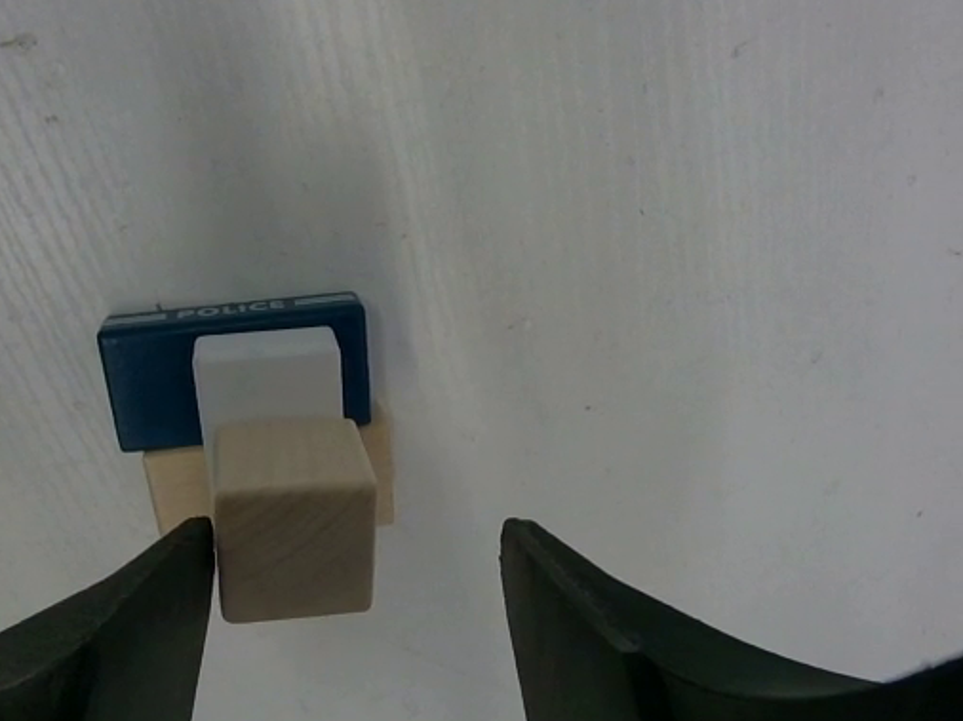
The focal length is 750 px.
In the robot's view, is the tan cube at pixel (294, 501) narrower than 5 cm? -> yep
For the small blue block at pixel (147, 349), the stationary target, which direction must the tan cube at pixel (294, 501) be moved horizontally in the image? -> left
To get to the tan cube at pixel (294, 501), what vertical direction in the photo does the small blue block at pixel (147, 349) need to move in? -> down
